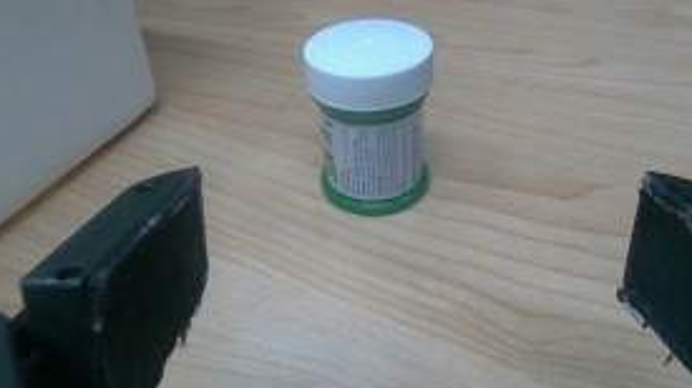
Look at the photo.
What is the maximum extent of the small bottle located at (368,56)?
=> 0.064 meters, roughly.
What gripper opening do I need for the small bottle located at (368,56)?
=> 0.031 meters or so.
